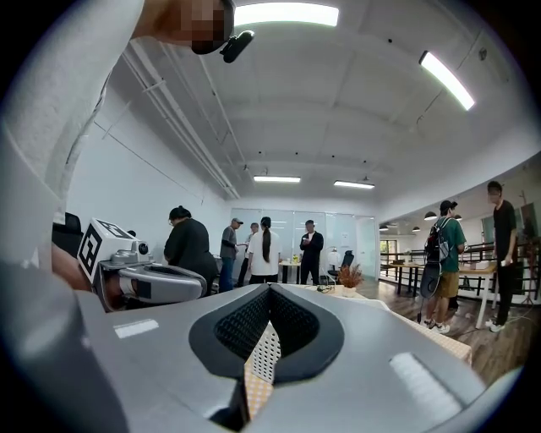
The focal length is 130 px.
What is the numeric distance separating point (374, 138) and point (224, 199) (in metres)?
4.70

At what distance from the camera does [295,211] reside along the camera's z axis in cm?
414.2

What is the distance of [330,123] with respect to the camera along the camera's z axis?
7.446ft

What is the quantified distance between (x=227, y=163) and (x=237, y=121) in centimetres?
143.3

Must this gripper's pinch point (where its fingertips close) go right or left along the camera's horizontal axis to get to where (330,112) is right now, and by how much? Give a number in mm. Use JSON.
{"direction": "right", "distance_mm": 1203}

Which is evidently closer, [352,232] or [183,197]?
[183,197]

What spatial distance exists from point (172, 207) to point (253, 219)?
2435mm

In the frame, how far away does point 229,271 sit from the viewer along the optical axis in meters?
2.37

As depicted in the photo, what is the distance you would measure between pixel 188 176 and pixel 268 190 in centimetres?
256.8

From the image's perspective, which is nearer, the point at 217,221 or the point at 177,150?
the point at 177,150

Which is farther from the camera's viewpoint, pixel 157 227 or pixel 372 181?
pixel 372 181

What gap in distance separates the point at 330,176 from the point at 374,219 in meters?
2.29

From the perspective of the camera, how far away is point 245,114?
220.8 centimetres

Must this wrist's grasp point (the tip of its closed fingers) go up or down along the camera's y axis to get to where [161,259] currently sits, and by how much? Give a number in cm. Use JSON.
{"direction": "down", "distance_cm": 64.8}

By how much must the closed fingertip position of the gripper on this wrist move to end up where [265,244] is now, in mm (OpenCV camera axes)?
(-75, 369, 1855)

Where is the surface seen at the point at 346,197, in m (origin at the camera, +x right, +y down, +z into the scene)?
(2.730, -0.731, 4.180)

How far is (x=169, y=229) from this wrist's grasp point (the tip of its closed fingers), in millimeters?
2609

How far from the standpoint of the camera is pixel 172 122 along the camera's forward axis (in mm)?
1366

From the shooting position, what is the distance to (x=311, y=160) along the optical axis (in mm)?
3386

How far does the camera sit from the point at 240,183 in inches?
174.71

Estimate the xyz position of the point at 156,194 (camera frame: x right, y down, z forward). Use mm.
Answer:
(-1879, -393, 1692)

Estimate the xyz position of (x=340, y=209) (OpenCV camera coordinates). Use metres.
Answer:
(2.420, -0.292, 4.096)

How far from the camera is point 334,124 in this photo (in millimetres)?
2265

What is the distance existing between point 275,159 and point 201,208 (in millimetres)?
2405

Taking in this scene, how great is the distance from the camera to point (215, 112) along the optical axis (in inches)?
81.77
